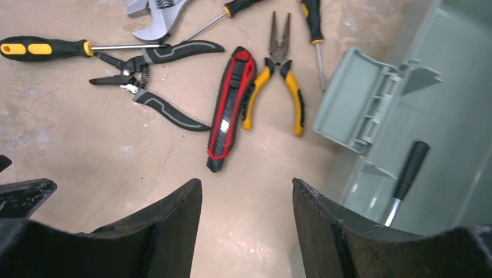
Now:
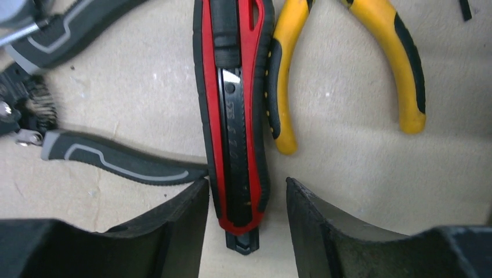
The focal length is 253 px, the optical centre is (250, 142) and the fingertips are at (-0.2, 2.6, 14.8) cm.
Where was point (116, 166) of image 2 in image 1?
[168, 113]
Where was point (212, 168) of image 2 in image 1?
[213, 126]
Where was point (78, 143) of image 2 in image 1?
[154, 98]
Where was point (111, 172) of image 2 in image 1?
[163, 115]
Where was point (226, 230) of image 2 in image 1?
[209, 155]
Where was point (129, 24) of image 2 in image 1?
[197, 58]
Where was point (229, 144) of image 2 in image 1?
[223, 117]
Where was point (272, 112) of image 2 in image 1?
[245, 110]
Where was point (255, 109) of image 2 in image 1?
[239, 106]
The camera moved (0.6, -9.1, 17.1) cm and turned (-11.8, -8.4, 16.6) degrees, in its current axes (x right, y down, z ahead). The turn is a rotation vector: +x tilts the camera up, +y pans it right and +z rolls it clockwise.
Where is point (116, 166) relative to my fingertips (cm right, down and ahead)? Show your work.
Same point in image 1: (168, 113)
Lens distortion: small
Without the rotation = (168, 113) rotated by (11.8, 8.4, -16.6) degrees = (193, 81)
Parallax in y = 81 - 166 = -85 px
Pixels from centre = 81 - 142 = -61 px
Depth = (focal length * move down - pixels from centre * move ahead) / parallax = (253 * (-9.1) - (-61) * 17.1) / (-85) = (-2302.3 - (-1043.1)) / (-85) = -1259.2 / (-85) = 14.8 cm
Right of the camera = (x - centre x) * depth / focal length = (116 - 250) * 14.8 / 253 = -7.8 cm
Down from the camera = (y - centre y) * depth / focal length = (166 - 142) * 14.8 / 253 = 1.4 cm
From the fingertips = (right, down, depth) - fingertips = (-7.8, 1.4, 14.8) - (-0.2, 2.6, 14.8) = (-7.6, -1.2, 0.0) cm
Between the fingers? no
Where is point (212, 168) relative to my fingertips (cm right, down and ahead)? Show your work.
Same point in image 1: (213, 126)
Lens distortion: small
Without the rotation = (213, 126) rotated by (11.8, 8.4, -16.6) degrees = (239, 80)
Parallax in y = 80 - 168 = -88 px
Pixels from centre = 80 - 142 = -62 px
Depth = (focal length * move down - pixels from centre * move ahead) / parallax = (253 * (-9.1) - (-62) * 17.1) / (-88) = (-2302.3 - (-1060.2)) / (-88) = -1242.1 / (-88) = 14.1 cm
Right of the camera = (x - centre x) * depth / focal length = (212 - 250) * 14.1 / 253 = -2.1 cm
Down from the camera = (y - centre y) * depth / focal length = (168 - 142) * 14.1 / 253 = 1.4 cm
From the fingertips = (right, down, depth) - fingertips = (-2.1, 1.4, 14.1) - (-0.2, 2.6, 14.8) = (-1.9, -1.2, -0.7) cm
Between the fingers? maybe
